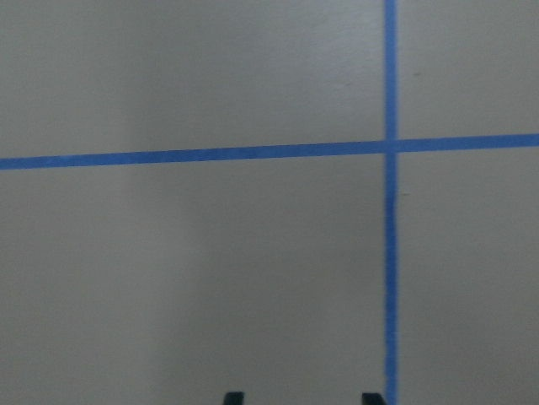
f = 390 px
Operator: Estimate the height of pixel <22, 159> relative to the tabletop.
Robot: 0.0 cm
